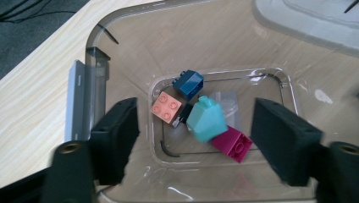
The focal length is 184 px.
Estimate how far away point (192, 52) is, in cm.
28.1
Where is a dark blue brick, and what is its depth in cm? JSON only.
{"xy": [189, 84], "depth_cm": 23.3}
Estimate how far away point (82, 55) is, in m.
0.309
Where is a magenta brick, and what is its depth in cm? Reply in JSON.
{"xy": [233, 143], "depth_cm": 20.8}
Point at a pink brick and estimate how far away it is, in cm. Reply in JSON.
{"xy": [168, 106], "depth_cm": 24.0}
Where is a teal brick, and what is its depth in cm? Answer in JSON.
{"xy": [206, 118], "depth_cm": 21.2}
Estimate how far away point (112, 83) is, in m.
0.174
